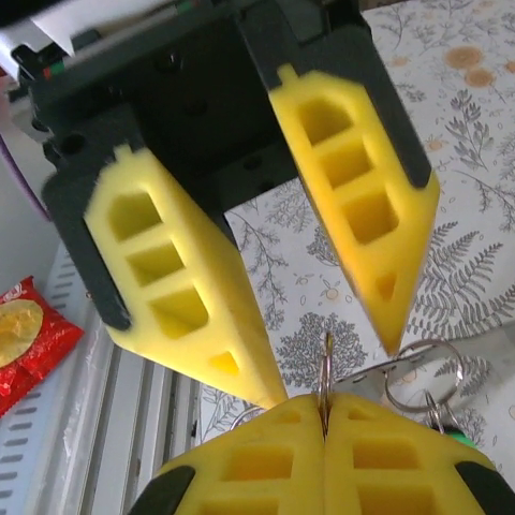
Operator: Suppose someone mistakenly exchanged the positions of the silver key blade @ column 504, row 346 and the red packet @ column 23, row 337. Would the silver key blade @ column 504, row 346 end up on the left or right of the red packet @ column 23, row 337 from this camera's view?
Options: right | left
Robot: left
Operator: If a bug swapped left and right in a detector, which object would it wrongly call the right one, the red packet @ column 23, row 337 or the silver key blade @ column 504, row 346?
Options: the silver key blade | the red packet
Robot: the red packet
